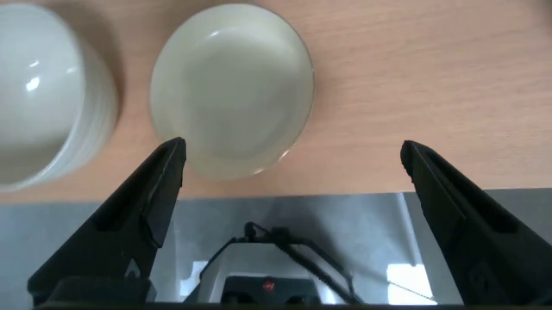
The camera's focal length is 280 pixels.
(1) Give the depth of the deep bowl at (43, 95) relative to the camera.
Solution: 29.3 cm.
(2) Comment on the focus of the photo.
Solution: Slightly soft and blurry
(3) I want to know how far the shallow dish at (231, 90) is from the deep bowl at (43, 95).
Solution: 20.8 cm.
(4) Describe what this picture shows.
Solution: A wrist or gripper camera looks down past two black fingers at a pale round plate and a white bowl on a light wooden table, with a grey floor beyond the table's edge.
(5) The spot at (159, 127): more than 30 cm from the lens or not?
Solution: No.
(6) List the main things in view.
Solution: Plate, white bowl, wooden table, black gripper fingers, grey floor, dark cables
